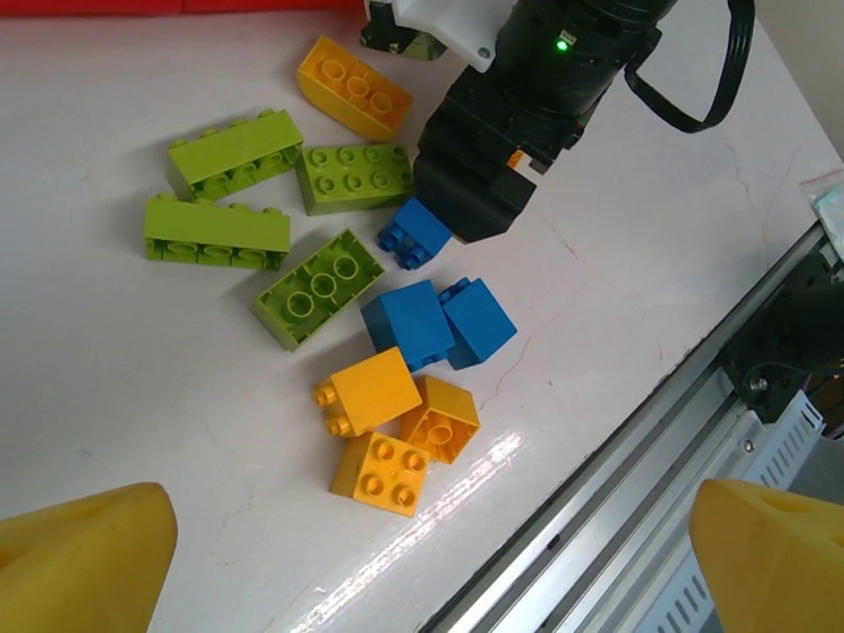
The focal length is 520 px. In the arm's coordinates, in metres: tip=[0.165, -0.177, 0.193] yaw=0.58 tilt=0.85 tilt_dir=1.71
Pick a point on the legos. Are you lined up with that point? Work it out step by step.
Legos: at (319, 286)
Where the gripper would land if lowered straight down: (271, 488)
Gap right in the picture ≈ 0.016 m
Gap up in the picture ≈ 0.099 m
Picture right, in the arm's axes = (cos(yaw), sin(yaw)) = (cos(0.58), sin(0.58)) = (0.836, 0.548)
Picture up, in the arm's axes = (-sin(yaw), cos(yaw)) = (-0.548, 0.836)
Move = gap right · picture right + gap up · picture up = 0.016 · (0.836, 0.548) + 0.099 · (-0.548, 0.836) = (-0.041, 0.092) m
New position = tip + move = (0.165, -0.177) + (-0.041, 0.092) = (0.124, -0.085) m
Distance to move = √((-0.041)² + 0.092²) = 0.101 m
Lined up (within 0.02 m)? 0.101 ≥ 0.02, so no
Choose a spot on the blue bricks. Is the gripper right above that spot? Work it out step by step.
Blue bricks: at (409, 323)
Where the gripper would land if lowered straight down: (271, 488)
Gap right in the picture ≈ 0.059 m
Gap up in the picture ≈ 0.079 m
Picture right, in the arm's axes = (cos(yaw), sin(yaw)) = (cos(0.58), sin(0.58)) = (0.836, 0.548)
Picture up, in the arm's axes = (-sin(yaw), cos(yaw)) = (-0.548, 0.836)
Move = gap right · picture right + gap up · picture up = 0.059 · (0.836, 0.548) + 0.079 · (-0.548, 0.836) = (0.006, 0.098) m
New position = tip + move = (0.165, -0.177) + (0.006, 0.098) = (0.171, -0.079) m
Distance to move = √(0.006² + 0.098²) = 0.098 m
Lined up (within 0.02 m)? 0.098 ≥ 0.02, so no
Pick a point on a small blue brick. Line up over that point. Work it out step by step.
Small blue brick: at (416, 235)
Where the gripper would land if lowered straight down: (271, 488)
Gap right in the picture ≈ 0.062 m
Gap up in the picture ≈ 0.129 m
Picture right, in the arm's axes = (cos(yaw), sin(yaw)) = (cos(0.58), sin(0.58)) = (0.836, 0.548)
Picture up, in the arm's axes = (-sin(yaw), cos(yaw)) = (-0.548, 0.836)
Move = gap right · picture right + gap up · picture up = 0.062 · (0.836, 0.548) + 0.129 · (-0.548, 0.836) = (-0.019, 0.142) m
New position = tip + move = (0.165, -0.177) + (-0.019, 0.142) = (0.146, -0.035) m
Distance to move = √((-0.019)² + 0.142²) = 0.143 m
Lined up before moving (within 0.02 m)? 0.143 ≥ 0.02, so no
